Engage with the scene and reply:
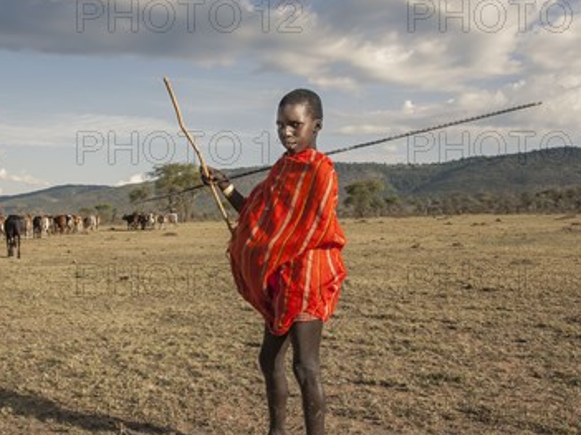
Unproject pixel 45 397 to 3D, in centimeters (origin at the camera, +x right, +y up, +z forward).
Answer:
(-225, -166, 508)

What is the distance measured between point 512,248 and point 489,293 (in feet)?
34.1

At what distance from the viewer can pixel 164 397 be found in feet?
16.8

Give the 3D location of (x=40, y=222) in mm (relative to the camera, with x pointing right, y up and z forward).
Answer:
(-17653, -370, 38576)

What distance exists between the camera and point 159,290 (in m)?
11.8

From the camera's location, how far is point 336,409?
493 centimetres

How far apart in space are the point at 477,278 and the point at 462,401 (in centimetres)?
808

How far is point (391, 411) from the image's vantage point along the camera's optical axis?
4.88 meters

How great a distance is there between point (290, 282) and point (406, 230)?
3292cm

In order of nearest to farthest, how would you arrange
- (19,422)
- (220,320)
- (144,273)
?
(19,422) < (220,320) < (144,273)

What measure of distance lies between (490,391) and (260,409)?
213 centimetres

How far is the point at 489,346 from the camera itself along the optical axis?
23.1 ft

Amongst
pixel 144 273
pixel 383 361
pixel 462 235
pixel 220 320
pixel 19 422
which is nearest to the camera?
pixel 19 422

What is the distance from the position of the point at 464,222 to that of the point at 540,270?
103 ft

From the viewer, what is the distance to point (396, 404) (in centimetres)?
504

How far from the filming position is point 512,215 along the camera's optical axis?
2243 inches

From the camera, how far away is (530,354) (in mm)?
6650

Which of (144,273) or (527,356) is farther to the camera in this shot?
(144,273)

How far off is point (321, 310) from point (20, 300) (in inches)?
351

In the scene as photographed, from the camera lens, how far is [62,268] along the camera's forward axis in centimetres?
1680

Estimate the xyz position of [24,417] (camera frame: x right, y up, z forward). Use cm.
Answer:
(-221, -166, 459)

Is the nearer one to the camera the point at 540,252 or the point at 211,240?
the point at 540,252

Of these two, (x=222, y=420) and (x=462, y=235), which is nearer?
(x=222, y=420)
